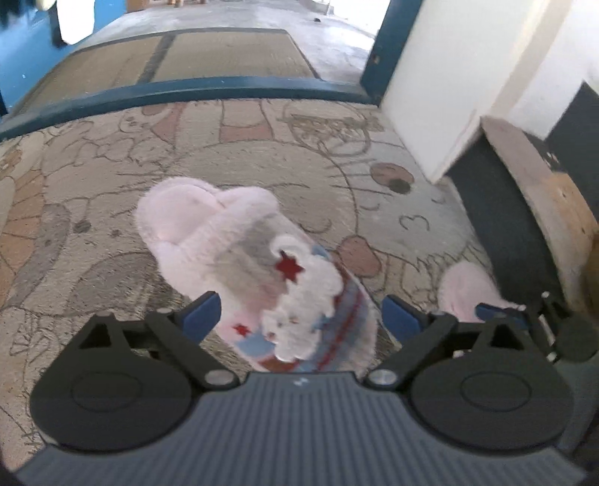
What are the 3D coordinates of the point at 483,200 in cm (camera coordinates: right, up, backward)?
(25.4, 4.4, -32.9)

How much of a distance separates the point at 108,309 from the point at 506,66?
1.719 ft

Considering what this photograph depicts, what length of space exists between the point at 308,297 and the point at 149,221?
0.558 feet

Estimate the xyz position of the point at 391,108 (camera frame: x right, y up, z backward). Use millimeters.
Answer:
(169, 231, -470)

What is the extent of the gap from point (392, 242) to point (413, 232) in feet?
0.128

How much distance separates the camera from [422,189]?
387 millimetres

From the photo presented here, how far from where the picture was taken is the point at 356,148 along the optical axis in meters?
0.406

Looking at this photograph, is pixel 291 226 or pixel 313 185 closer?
pixel 291 226

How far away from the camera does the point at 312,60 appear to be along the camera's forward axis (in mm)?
696

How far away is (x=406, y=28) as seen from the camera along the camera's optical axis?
1.208 ft

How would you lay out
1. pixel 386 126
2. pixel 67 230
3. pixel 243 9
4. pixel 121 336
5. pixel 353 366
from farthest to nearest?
pixel 243 9 → pixel 386 126 → pixel 67 230 → pixel 353 366 → pixel 121 336

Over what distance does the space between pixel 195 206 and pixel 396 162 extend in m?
0.303

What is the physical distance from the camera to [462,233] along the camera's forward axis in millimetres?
355

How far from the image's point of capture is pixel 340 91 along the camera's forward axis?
473 millimetres

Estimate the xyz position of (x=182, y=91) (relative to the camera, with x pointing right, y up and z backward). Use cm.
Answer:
(-19.9, 23.4, -39.3)

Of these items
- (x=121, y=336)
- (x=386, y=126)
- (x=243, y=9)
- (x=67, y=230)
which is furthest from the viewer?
(x=243, y=9)

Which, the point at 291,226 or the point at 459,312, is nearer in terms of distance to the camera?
the point at 291,226

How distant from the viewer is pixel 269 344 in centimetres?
17.7

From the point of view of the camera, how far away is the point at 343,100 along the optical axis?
1.583 ft

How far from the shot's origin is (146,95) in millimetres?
375

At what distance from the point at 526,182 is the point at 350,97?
0.353m

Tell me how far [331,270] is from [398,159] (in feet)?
0.907
